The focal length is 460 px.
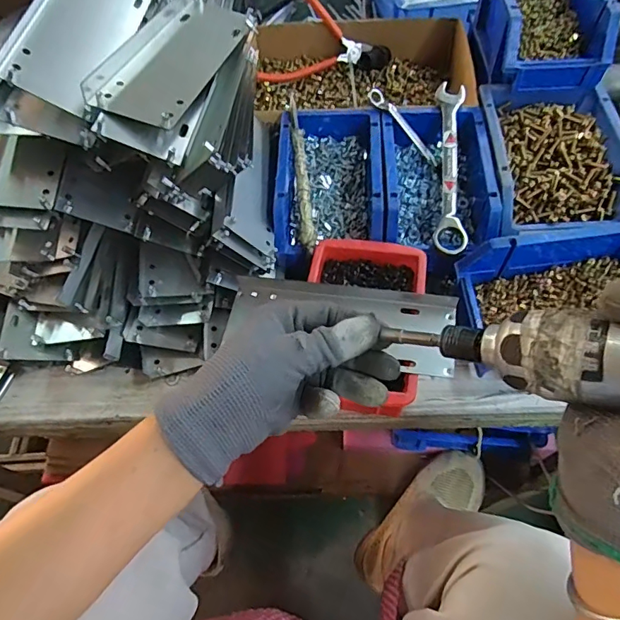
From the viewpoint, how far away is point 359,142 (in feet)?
1.61

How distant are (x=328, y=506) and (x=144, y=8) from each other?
96.8 centimetres

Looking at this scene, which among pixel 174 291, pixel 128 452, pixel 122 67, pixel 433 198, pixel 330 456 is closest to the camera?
pixel 128 452

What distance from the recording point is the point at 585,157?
438 millimetres

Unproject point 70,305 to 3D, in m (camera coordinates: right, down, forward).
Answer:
(-0.200, -0.004, 0.388)

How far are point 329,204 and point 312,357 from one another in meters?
0.24

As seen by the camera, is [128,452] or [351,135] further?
[351,135]

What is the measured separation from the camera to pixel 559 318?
0.21 metres

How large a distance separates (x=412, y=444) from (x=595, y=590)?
0.48m

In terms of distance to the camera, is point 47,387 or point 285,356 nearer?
point 285,356

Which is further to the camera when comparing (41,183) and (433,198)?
(433,198)

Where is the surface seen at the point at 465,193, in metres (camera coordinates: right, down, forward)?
(0.155, -0.117, 0.463)

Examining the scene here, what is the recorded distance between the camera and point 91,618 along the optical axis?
1.066ft

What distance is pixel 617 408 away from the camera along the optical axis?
0.19 meters

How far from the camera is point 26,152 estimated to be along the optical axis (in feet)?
1.20

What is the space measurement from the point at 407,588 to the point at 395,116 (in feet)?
1.50

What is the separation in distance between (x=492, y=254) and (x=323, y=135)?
22.2 cm

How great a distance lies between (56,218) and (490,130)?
39.8cm

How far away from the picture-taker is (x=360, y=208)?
46.0 cm

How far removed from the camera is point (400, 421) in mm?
386

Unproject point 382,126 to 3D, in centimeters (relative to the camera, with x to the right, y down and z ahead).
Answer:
(7.2, -18.4, 46.3)

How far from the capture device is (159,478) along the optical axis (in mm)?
262

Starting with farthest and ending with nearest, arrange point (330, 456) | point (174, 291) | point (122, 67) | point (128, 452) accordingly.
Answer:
point (330, 456), point (174, 291), point (122, 67), point (128, 452)
